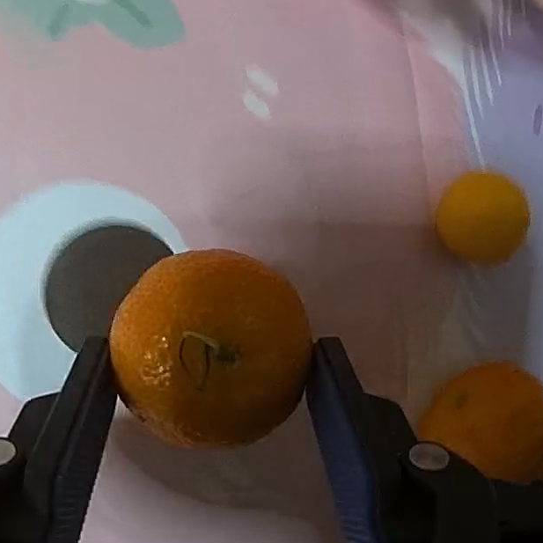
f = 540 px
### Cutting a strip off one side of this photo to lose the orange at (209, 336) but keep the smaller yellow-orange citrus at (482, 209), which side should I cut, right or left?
left

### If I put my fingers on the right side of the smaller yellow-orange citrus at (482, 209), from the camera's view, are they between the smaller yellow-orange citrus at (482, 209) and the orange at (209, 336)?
no

